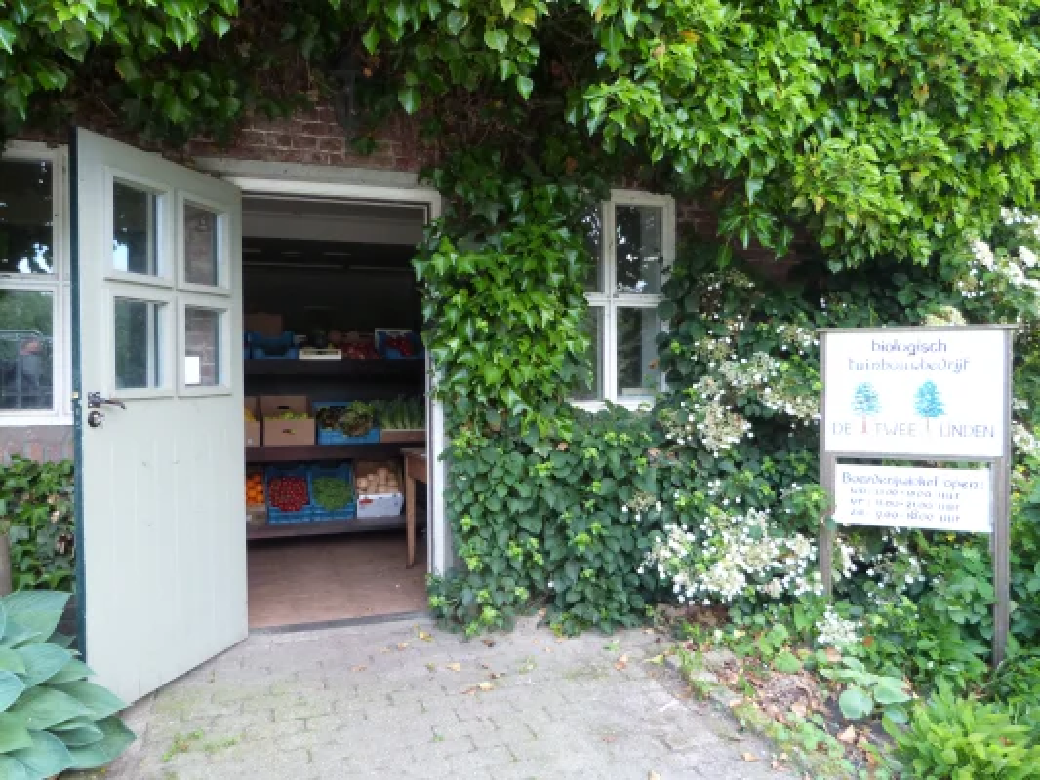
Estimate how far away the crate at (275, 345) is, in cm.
506.9
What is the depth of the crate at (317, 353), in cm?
514.6
